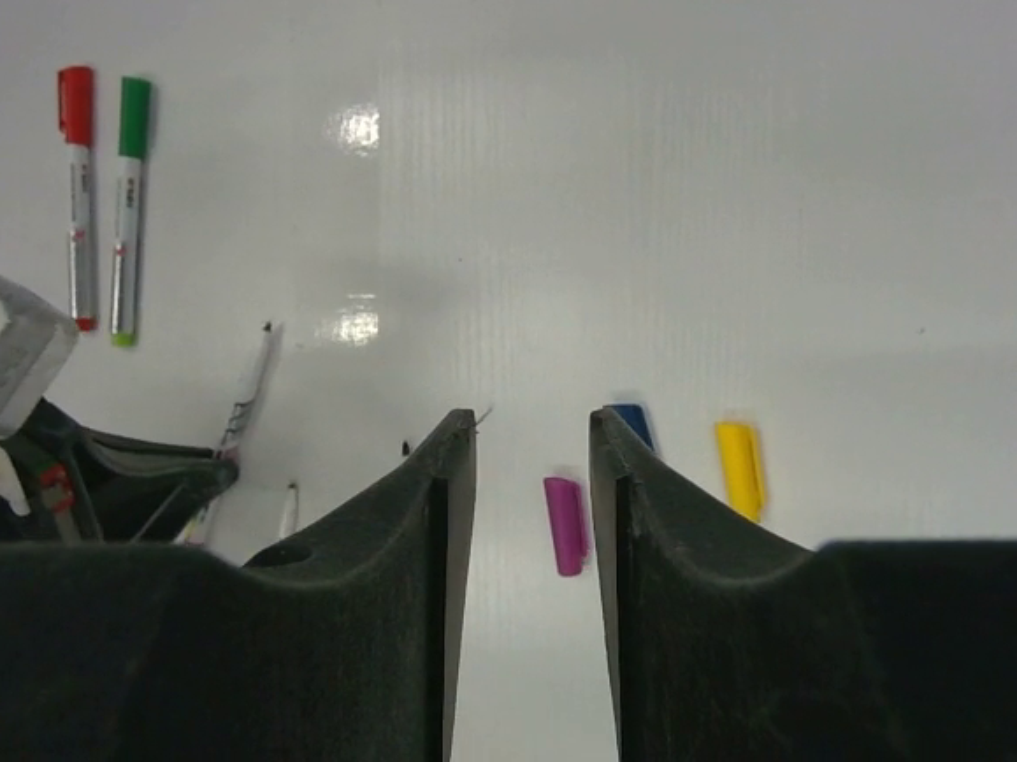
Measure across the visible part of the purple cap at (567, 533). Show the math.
Actual size ≈ 4.2 cm
Opposite edges: (561, 478), (573, 575)
Size in the image = √((573 - 561)² + (575 - 478)²) = 98 px
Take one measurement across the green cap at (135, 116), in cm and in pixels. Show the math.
Actual size ≈ 4.0 cm
Opposite edges: (134, 157), (137, 78)
Size in the image = √((137 - 134)² + (157 - 78)²) = 79 px
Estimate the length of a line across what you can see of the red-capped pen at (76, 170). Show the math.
Actual size ≈ 13.9 cm
Opposite edges: (74, 67), (81, 328)
Size in the image = √((81 - 74)² + (328 - 67)²) = 261 px
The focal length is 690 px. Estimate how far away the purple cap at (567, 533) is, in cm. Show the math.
Depth = focal length × actual size / size in the image = 690 × 4.2 / 98 = 29.6 cm
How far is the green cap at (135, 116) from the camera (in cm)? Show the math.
Depth = focal length × actual size / size in the image = 690 × 4.0 / 79 = 34.9 cm
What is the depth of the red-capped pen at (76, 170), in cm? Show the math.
Depth = focal length × actual size / size in the image = 690 × 13.9 / 261 = 36.7 cm
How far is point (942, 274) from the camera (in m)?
0.245
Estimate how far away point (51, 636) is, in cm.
3.2
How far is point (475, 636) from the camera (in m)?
0.314
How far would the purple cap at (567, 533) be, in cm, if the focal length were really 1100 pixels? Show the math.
Depth = focal length × actual size / size in the image = 1100 × 4.2 / 98 = 47.1 cm
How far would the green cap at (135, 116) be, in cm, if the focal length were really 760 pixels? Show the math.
Depth = focal length × actual size / size in the image = 760 × 4.0 / 79 = 38.5 cm
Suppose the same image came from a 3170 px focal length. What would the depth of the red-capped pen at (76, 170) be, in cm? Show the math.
Depth = focal length × actual size / size in the image = 3170 × 13.9 / 261 = 168.8 cm
